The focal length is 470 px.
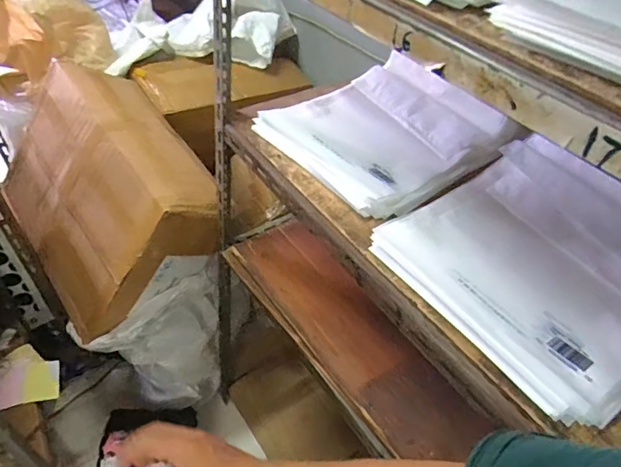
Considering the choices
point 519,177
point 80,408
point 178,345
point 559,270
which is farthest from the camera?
point 80,408

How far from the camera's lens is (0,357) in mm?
1159

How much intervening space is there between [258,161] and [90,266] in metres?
0.542

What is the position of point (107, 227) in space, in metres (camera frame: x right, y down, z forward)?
(-0.457, -0.013, 1.047)

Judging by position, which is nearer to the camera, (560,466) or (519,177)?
(560,466)

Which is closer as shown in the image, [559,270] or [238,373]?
[559,270]

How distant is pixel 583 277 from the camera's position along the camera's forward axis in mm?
620

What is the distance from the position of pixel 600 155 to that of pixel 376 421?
616 millimetres

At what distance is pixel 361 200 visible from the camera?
69.3cm

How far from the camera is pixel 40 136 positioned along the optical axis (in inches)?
46.84

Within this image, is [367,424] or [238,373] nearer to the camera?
[367,424]

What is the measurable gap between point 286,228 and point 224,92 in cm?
36.5

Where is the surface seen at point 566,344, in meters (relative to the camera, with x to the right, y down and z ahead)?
(0.299, 0.129, 0.542)

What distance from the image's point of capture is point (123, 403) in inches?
57.14

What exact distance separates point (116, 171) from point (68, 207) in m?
0.202

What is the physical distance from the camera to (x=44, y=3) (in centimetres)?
124.9

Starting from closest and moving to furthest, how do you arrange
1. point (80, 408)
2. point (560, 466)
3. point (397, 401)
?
point (560, 466) < point (397, 401) < point (80, 408)

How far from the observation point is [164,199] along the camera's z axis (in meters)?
0.959

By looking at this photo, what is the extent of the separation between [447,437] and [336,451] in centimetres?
67.3

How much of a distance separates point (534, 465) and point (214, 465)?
26.7 centimetres

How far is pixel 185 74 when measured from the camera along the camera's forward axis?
4.289ft

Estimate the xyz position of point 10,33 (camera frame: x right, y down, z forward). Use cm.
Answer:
(-81.0, -54.1, 125.8)

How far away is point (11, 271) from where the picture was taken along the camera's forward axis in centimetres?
116.6
